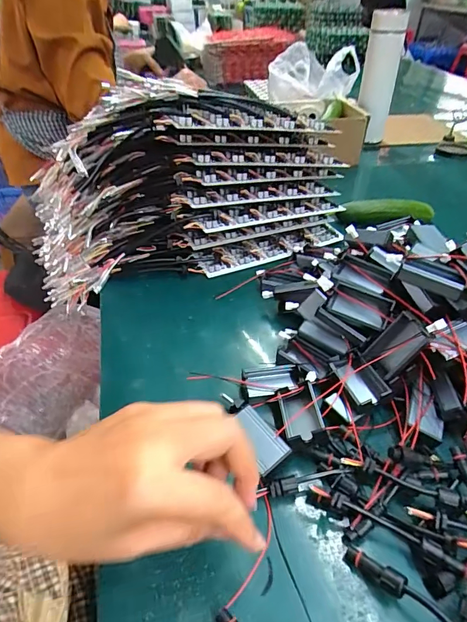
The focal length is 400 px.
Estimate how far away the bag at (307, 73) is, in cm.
86.3
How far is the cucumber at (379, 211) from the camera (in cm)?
57.7
